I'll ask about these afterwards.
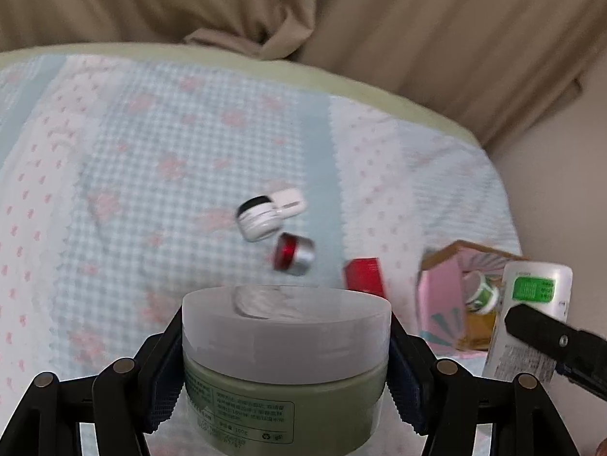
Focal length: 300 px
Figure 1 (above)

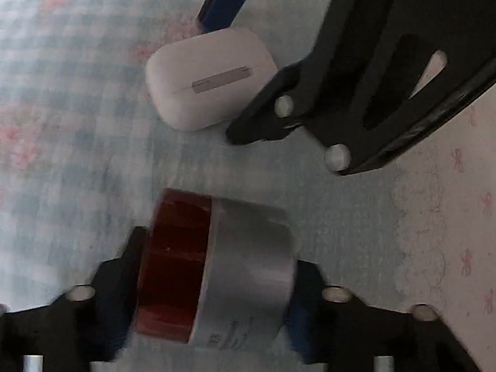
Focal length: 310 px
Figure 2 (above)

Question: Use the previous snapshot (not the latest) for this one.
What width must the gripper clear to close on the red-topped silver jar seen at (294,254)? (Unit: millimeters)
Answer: About 51mm

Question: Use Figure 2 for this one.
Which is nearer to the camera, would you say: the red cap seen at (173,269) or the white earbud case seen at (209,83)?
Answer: The red cap

